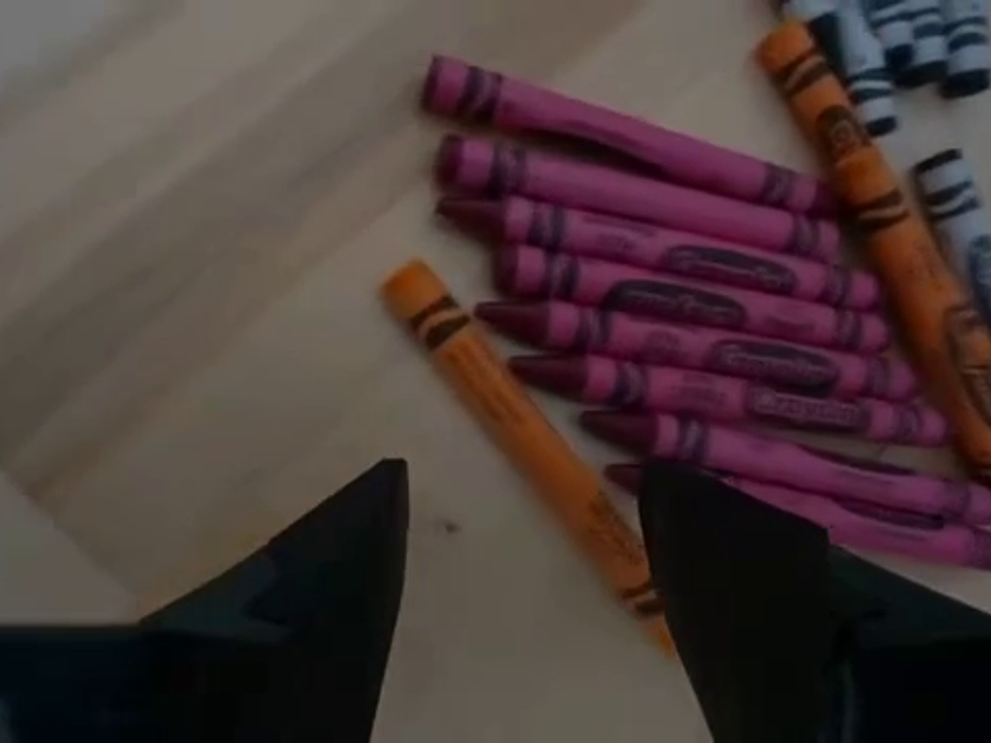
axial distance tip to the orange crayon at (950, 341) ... 3.6 cm
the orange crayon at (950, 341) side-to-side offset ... right by 9.0 cm
